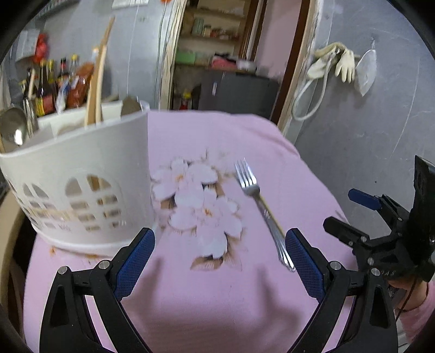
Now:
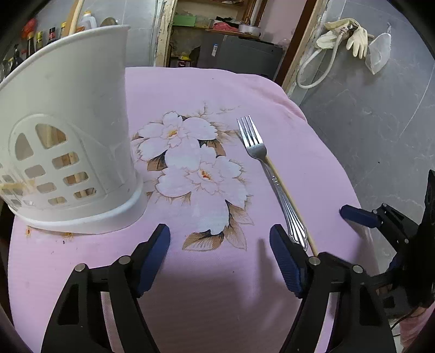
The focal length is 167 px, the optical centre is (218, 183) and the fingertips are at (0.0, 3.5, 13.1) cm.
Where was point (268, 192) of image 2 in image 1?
[260, 224]
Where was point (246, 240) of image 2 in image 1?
[242, 263]
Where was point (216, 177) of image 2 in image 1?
[217, 213]
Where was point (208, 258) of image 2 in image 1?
[211, 276]
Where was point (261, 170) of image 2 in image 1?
[255, 207]
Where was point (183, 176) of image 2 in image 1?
[190, 213]
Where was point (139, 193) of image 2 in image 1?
[156, 226]
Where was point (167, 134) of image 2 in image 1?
[175, 178]
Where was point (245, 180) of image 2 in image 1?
[241, 216]
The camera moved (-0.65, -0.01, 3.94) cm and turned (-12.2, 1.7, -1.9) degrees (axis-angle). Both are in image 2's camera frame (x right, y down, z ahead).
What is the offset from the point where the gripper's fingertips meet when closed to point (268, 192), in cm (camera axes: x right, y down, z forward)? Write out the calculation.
Match in image 1: (260, 224)
Lens distortion: small
Corrected for the turn = (260, 224) rotated by (12.2, -1.7, 1.9) degrees = (253, 189)
Parallax in x = 253 - 268 = -15 px
Pixels from centre = 253 - 218 = 35 px
Depth = (focal length * move right - pixels from centre * move ahead) / parallax = (167 * (-0.65) - 35 * 3.94) / (-15) = (-108.55 - 137.9) / (-15) = -246.45 / (-15) = 16.4 cm
Right of the camera ~ 5.1 cm
Down from the camera ~ 0.9 cm
Offset = (right, down, depth) - fingertips = (5.1, 0.9, 16.4) - (0.0, 3.5, 13.1) = (5.1, -2.6, 3.3) cm
If I closed now, would that point be between the fingertips? no
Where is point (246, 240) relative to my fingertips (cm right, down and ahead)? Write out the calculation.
Match in image 1: (242, 263)
Lens distortion: too large to triangulate
Depth by eye ~ 13.5 cm
Right of the camera ~ 2.4 cm
Down from the camera ~ 4.9 cm
Offset = (right, down, depth) - fingertips = (2.4, 4.9, 13.5) - (0.0, 3.5, 13.1) = (2.4, 1.4, 0.4) cm
If I closed now, would that point be between the fingertips? maybe
